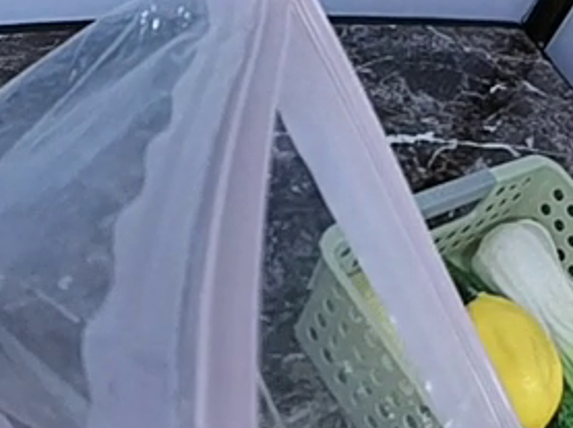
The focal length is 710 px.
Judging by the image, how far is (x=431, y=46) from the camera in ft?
2.172

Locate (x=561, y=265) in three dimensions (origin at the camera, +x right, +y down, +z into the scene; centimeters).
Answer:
(18.7, 3.6, 45.8)

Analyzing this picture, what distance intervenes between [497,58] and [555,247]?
298 millimetres

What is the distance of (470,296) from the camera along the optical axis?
0.437 metres

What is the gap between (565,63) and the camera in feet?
2.579

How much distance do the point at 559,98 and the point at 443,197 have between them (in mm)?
351

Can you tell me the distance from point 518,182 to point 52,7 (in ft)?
1.245

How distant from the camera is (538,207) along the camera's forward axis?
1.491ft

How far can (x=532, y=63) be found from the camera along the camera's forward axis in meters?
0.713

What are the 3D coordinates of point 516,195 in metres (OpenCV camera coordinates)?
(0.153, -0.012, 0.457)

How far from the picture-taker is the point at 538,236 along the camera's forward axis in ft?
1.496

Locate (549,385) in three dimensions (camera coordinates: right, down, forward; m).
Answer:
(0.145, 0.096, 0.368)

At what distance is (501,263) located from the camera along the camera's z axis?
17.47 inches

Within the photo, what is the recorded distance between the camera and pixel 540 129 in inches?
25.02

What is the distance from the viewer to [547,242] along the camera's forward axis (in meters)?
0.455
